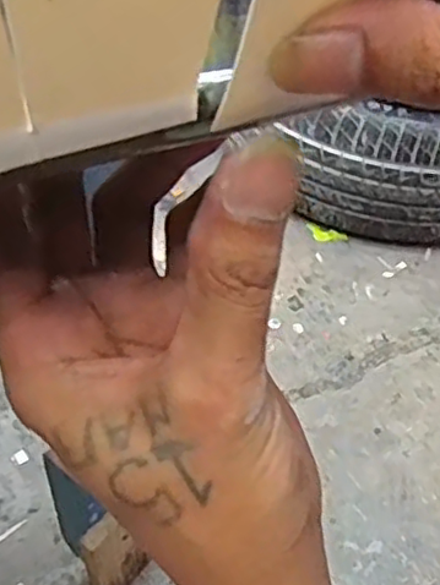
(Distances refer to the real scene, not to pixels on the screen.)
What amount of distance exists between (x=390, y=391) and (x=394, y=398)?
0.043ft

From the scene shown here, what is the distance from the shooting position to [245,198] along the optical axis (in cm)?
16.5

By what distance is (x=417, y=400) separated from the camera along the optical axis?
41.51 inches

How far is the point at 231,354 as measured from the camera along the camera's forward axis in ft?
0.579

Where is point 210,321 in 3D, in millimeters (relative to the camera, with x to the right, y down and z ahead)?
(-2, 7, 175)

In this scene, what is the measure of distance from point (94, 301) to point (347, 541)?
77.5 centimetres

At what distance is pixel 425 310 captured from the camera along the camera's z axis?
46.36 inches

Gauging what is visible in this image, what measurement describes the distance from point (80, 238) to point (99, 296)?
0.020 m

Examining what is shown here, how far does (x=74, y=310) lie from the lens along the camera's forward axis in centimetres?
21.1

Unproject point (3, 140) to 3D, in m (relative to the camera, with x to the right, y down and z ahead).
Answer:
(-0.042, -0.029, 0.146)

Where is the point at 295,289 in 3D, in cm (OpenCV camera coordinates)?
(12.3, -0.5, 120.0)

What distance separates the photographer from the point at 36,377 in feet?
0.645

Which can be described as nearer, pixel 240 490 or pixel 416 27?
pixel 416 27

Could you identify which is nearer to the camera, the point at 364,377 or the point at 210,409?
the point at 210,409

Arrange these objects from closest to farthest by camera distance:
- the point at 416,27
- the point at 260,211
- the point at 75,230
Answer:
the point at 416,27 → the point at 260,211 → the point at 75,230

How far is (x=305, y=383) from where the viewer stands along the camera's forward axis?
1.069m

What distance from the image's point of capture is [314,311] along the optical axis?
1170mm

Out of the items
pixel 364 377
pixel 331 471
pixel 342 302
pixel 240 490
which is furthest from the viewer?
pixel 342 302

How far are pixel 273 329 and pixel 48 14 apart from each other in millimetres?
1031

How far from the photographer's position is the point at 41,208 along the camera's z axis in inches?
8.89

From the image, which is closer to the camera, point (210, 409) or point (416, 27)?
point (416, 27)

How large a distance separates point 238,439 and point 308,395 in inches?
35.05

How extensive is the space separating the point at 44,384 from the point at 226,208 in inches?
2.75
